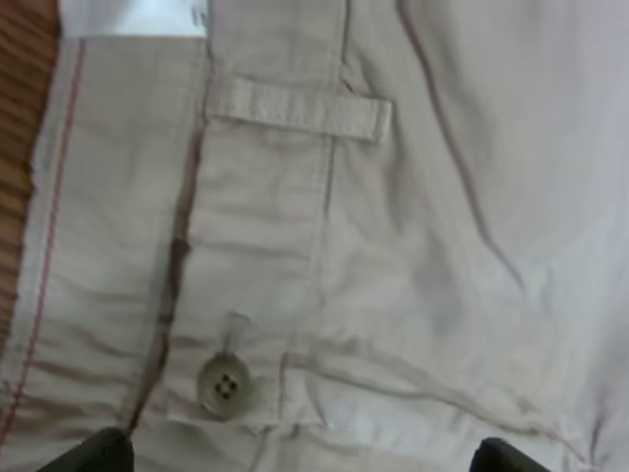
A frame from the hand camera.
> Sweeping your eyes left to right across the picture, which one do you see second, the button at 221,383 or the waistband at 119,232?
the button
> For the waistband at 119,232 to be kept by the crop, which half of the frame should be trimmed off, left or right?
right
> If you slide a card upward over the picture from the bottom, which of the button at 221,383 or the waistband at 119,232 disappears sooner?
the button
